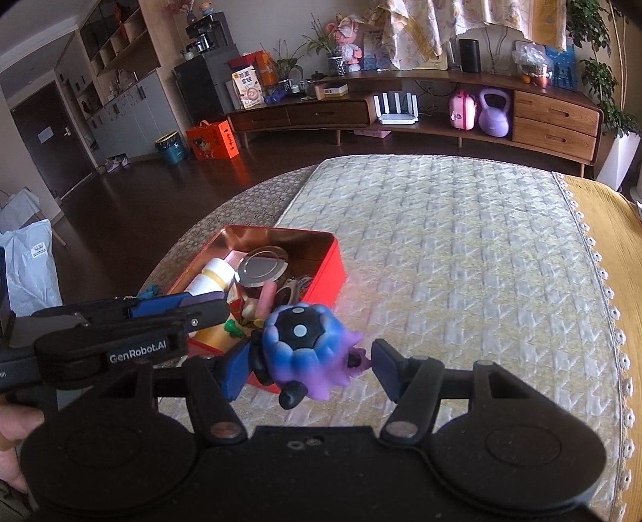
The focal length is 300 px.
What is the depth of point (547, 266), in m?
0.307
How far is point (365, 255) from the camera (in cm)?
39.9
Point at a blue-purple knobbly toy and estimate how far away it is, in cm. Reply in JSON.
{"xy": [311, 354], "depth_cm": 12.1}
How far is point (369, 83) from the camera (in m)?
1.532
